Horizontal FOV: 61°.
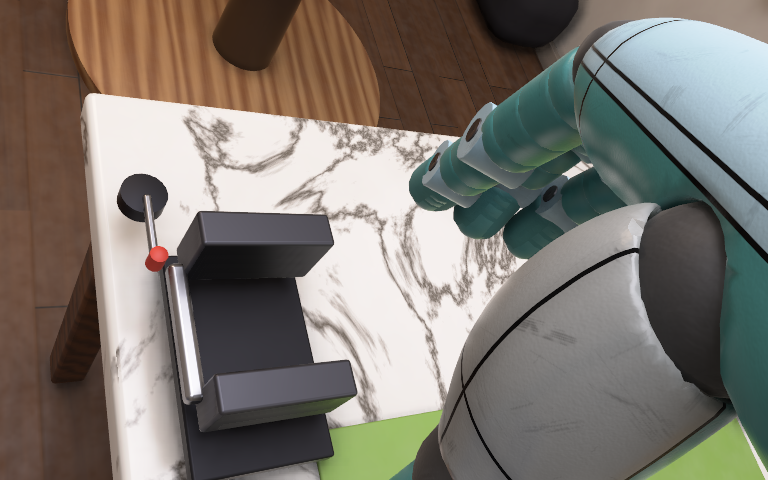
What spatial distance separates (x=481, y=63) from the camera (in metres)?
2.533

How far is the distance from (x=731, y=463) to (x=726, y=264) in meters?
1.055

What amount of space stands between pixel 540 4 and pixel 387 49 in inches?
25.10

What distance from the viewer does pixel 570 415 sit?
90 mm

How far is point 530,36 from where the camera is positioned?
2.574 m

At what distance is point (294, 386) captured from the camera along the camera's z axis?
1.853 ft

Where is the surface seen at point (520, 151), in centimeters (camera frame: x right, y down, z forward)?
(3.5, -2.3, 17.1)

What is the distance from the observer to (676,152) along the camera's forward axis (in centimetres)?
9.2

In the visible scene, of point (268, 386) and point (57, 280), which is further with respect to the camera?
point (57, 280)

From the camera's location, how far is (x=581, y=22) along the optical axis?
261.4 cm

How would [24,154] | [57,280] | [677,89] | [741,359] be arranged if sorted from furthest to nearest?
1. [24,154]
2. [57,280]
3. [677,89]
4. [741,359]

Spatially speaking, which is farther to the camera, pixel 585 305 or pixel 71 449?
pixel 71 449

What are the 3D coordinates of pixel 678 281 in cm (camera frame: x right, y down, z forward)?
(3.6, 0.5, 8.1)

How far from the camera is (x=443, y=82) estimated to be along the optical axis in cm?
234.9

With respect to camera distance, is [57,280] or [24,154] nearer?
[57,280]

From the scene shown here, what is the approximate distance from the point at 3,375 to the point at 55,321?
13.7 centimetres

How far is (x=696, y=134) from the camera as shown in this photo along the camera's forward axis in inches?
3.55

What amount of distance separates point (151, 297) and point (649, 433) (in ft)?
2.046

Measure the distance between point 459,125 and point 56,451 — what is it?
158.3 cm

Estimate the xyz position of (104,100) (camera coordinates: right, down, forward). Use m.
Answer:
(-0.311, -0.155, 0.731)

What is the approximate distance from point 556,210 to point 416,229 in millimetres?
654

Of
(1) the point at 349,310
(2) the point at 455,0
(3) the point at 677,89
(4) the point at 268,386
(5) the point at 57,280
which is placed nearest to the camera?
(3) the point at 677,89

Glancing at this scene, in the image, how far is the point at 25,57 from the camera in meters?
1.556
